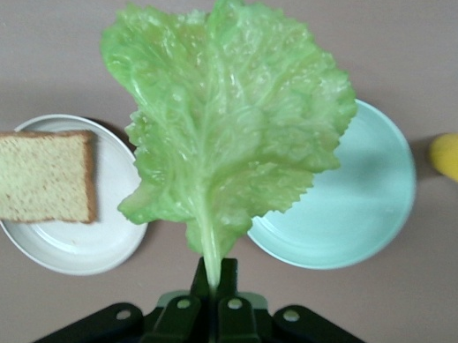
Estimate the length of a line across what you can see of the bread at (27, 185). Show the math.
Physical size ≈ 10.9 cm
Edge pixels: (27, 131), (27, 221)
Size in the image = 221 - 131 = 90 px
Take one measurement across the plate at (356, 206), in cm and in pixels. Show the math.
Physical size ≈ 18.6 cm
Edge pixels: (292, 263), (403, 137)
Size in the image = √((403 - 292)² + (263 - 137)²) = 168 px
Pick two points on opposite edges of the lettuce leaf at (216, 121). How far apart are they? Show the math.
Physical size ≈ 10.9 cm
Edge pixels: (116, 19), (294, 201)
Size in the image = √((294 - 116)² + (201 - 19)²) = 255 px
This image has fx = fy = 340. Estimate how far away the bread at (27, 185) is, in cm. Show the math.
Distance = focal length × physical size / size in the image = 340 × 10.9 / 90 = 41.2 cm
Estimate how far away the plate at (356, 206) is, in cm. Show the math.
Distance = focal length × physical size / size in the image = 340 × 18.6 / 168 = 37.6 cm
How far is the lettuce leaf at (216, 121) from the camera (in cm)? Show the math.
Distance = focal length × physical size / size in the image = 340 × 10.9 / 255 = 14.5 cm
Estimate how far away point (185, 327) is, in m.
0.105
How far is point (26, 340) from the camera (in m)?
0.481
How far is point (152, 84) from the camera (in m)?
0.139
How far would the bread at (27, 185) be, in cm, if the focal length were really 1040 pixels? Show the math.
Distance = focal length × physical size / size in the image = 1040 × 10.9 / 90 = 126.0 cm
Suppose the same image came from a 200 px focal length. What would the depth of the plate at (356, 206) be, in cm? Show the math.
Distance = focal length × physical size / size in the image = 200 × 18.6 / 168 = 22.1 cm
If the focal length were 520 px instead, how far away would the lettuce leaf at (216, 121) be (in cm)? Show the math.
Distance = focal length × physical size / size in the image = 520 × 10.9 / 255 = 22.2 cm
